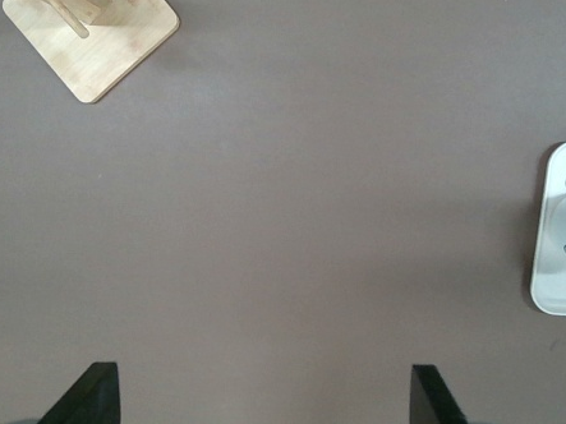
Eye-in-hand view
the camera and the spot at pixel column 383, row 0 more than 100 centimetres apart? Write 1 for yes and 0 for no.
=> 0
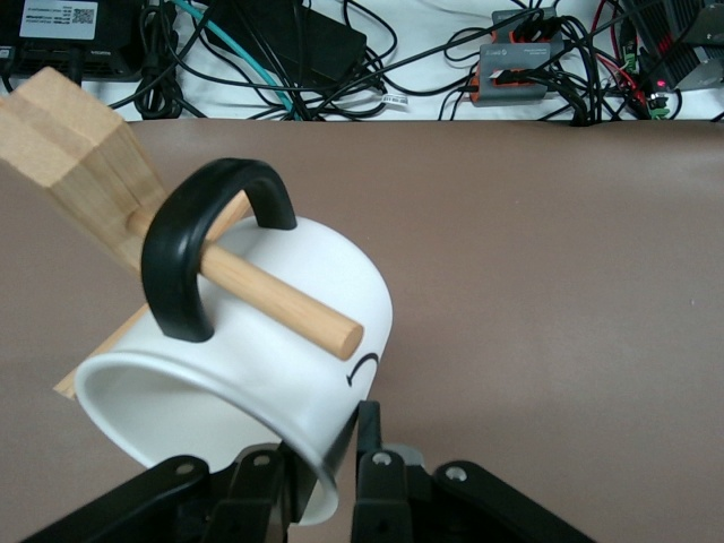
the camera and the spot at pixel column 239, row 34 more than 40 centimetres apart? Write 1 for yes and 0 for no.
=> 1
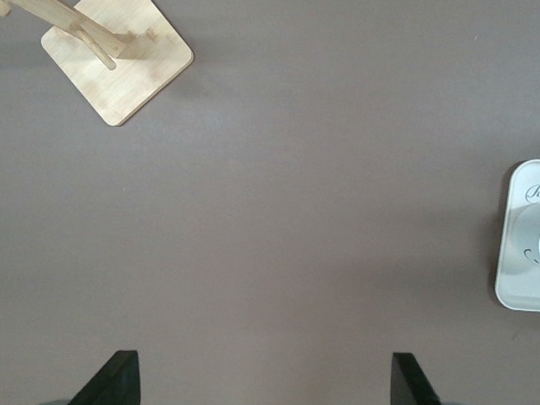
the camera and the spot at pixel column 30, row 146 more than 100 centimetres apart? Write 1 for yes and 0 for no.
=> 0
